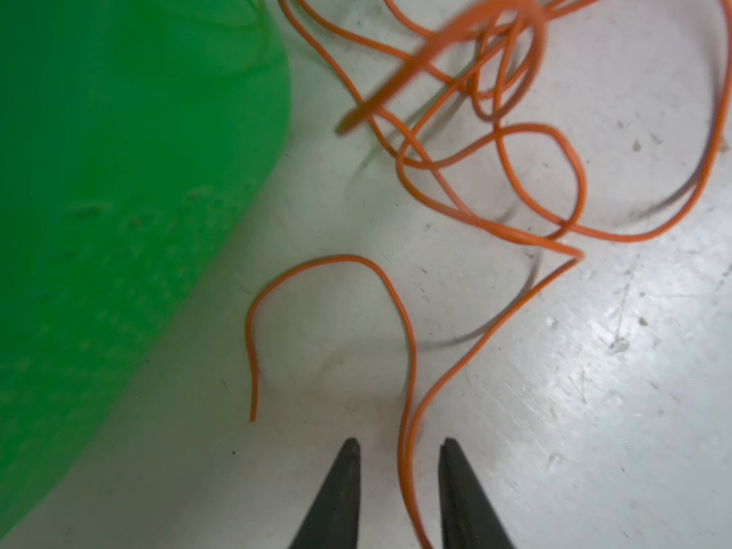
What's the 3D distance the spot at (566, 96) to the scuffed white tabletop located at (653, 389) (inches)? A rough figure will do. Leave out the unit.
3
State how much farther from the camera the spot at (200, 350) is than the spot at (729, 43). [inches] A rough figure will do. Leave out the unit.
2
Q: distance between the spot at (377, 67) and the spot at (662, 488) (inches)? A rough figure will do. Leave out the unit.
6
